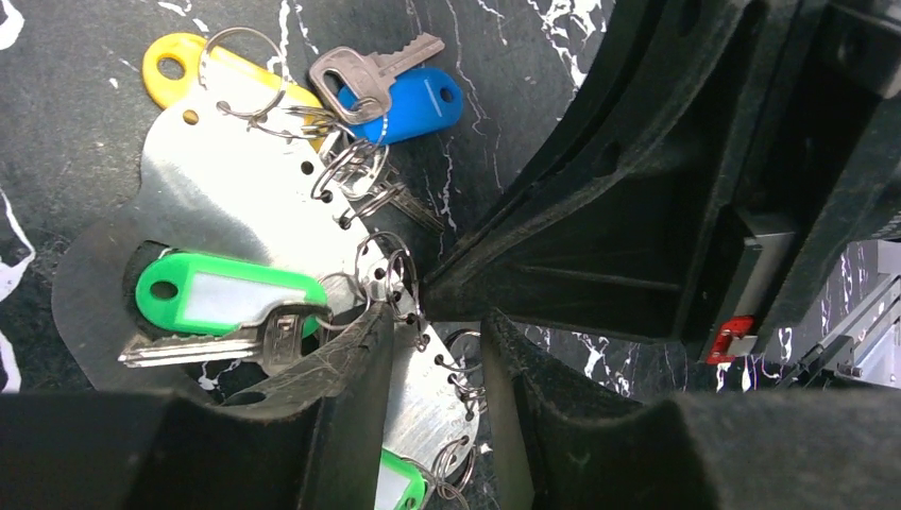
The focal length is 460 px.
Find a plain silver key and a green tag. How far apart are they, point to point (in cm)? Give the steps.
Plain silver key: at (367, 73), depth ≈ 14.6 cm
Green tag: at (201, 292), depth ≈ 12.1 cm
Difference across the image ≈ 7.9 cm
Depth difference = 14.6 − 12.1 = 2.5 cm
Distance = √(difference across the image² + depth difference²) = √(7.9² + 2.5²) = 8.3 cm
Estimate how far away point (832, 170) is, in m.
0.09
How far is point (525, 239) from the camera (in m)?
0.13
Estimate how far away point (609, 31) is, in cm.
12.0
